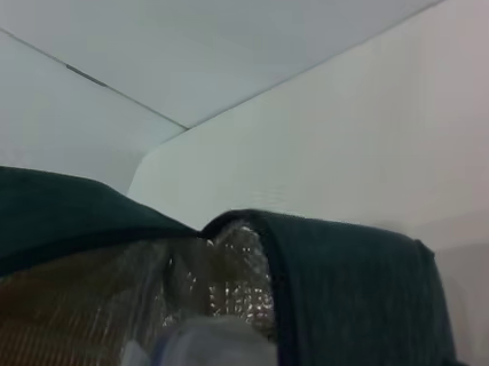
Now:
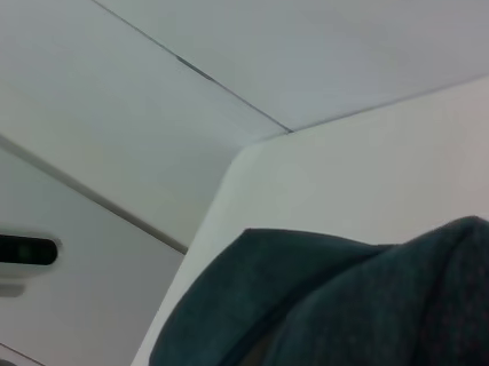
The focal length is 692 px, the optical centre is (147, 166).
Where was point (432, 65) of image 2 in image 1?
[303, 41]
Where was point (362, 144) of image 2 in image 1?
[251, 130]
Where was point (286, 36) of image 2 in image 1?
[161, 26]
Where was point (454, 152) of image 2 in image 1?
[332, 124]
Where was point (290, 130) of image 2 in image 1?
[186, 128]
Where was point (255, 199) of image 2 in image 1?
[159, 201]
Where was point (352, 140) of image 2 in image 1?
[242, 127]
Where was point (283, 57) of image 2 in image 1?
[162, 50]
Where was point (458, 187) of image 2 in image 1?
[338, 156]
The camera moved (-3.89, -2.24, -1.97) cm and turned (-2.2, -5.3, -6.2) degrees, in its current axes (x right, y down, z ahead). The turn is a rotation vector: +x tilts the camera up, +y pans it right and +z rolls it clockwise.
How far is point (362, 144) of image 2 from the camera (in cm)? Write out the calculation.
In image 1: (251, 130)
Lens distortion: small
With the camera's turn undone = (251, 130) rotated by (2.2, 5.3, 6.2) degrees = (323, 118)
Shift in x = 323 − 362 = -39 px
Pixels from centre = 323 − 147 = 176 px
Depth = (focal length × move right − pixels from centre × move ahead) / shift = (692 × (-3.89) − 176 × (-1.97)) / (-39) = (-2691.88 − (-346.72)) / (-39) = -2345.16 / (-39) = 60.1 cm
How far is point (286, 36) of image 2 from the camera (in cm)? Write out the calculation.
In image 1: (161, 26)
Lens distortion: small
With the camera's turn undone = (161, 26) rotated by (2.2, 5.3, 6.2) degrees = (242, 3)
Shift in x = 242 − 286 = -44 px
Pixels from centre = 242 − 147 = 95 px
Depth = (focal length × move right − pixels from centre × move ahead) / shift = (692 × (-3.89) − 95 × (-1.97)) / (-44) = (-2691.88 − (-187.15)) / (-44) = -2504.73 / (-44) = 56.9 cm
